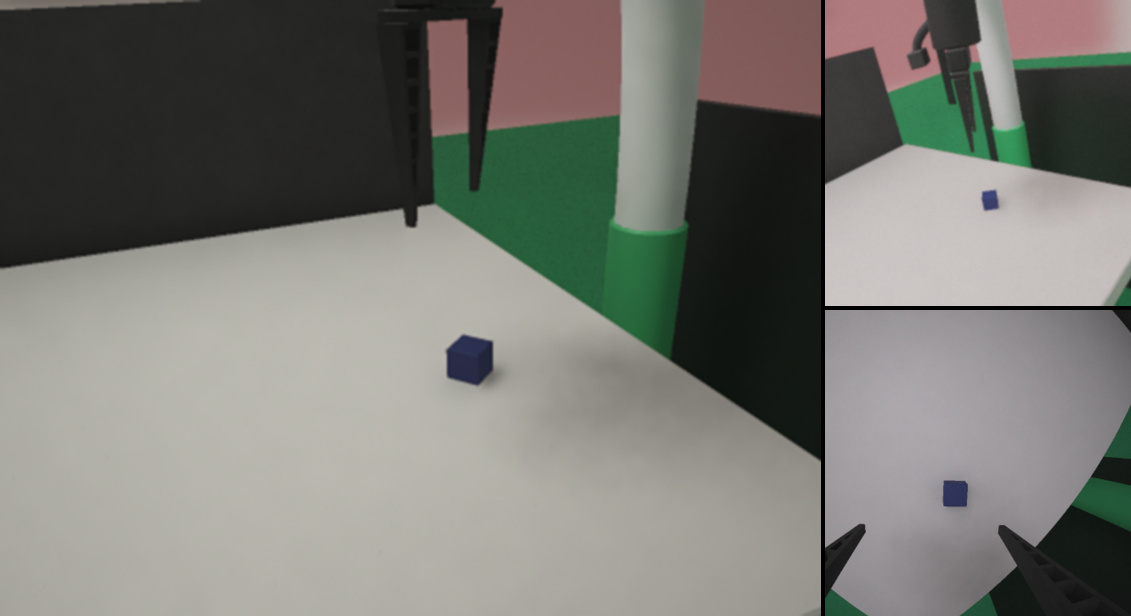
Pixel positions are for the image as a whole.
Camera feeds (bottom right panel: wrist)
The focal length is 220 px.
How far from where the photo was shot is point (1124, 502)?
36.9 cm

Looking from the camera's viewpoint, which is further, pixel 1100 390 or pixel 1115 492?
pixel 1115 492

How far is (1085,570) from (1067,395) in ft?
1.730

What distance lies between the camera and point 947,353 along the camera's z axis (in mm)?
261

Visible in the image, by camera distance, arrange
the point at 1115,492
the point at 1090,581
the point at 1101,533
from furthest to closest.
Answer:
1. the point at 1101,533
2. the point at 1090,581
3. the point at 1115,492

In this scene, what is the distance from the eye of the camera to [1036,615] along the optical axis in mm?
551

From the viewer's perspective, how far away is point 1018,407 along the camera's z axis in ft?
0.936

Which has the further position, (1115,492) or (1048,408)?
(1115,492)

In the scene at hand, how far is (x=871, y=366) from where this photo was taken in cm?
24.2

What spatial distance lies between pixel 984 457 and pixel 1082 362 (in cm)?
23.0

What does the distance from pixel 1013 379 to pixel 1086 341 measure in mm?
172

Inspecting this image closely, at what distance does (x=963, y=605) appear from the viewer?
293mm

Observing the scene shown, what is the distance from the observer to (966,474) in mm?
277

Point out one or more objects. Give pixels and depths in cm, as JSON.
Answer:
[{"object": "cube", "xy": [955, 494], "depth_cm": 24.9}]

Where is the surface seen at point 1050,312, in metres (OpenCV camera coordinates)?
(0.134, -0.243, 0.289)

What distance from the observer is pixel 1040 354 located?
0.288 meters

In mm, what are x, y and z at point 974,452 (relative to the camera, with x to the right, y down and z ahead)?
(-5, -13, 277)

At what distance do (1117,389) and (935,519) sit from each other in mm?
374
